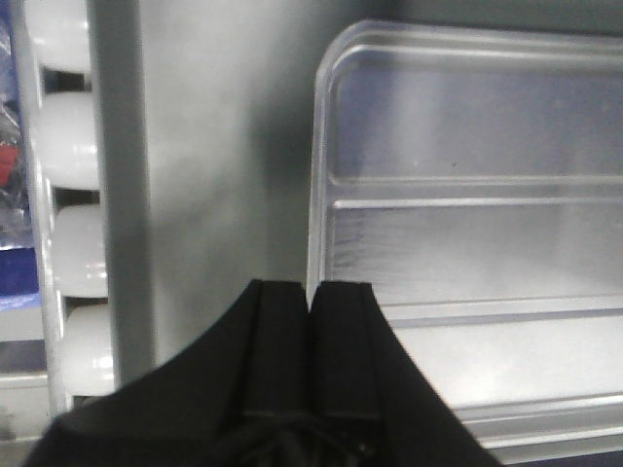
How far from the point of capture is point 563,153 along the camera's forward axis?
0.164 meters

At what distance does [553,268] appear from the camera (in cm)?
17.5

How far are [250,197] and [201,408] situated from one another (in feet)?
0.329

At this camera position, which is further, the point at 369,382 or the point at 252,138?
the point at 252,138

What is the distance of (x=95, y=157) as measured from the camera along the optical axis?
5.76 inches

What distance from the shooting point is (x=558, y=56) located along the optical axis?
15.4 centimetres

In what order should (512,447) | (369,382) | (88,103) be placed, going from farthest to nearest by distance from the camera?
(512,447), (88,103), (369,382)

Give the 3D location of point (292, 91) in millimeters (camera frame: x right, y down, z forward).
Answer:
(-2, -37, 149)

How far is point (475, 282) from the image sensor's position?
0.172 m

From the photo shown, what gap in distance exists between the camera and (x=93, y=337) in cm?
16.3

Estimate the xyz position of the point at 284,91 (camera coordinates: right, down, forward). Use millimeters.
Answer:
(-5, -37, 149)

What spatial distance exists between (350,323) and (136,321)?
0.325 feet

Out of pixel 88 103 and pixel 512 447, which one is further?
pixel 512 447

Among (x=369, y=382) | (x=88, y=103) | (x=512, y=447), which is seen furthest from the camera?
(x=512, y=447)

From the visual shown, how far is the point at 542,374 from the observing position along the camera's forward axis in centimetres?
19.0

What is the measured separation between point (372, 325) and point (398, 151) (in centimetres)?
7.6

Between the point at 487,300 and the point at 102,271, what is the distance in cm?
13.3

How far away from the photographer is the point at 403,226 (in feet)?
0.536

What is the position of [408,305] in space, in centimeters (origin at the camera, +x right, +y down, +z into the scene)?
(3.8, 3.3, 17.2)

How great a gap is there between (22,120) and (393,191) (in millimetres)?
119

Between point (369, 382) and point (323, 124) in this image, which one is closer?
point (369, 382)

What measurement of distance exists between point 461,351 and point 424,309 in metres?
0.026

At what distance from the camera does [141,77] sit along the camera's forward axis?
14.9cm
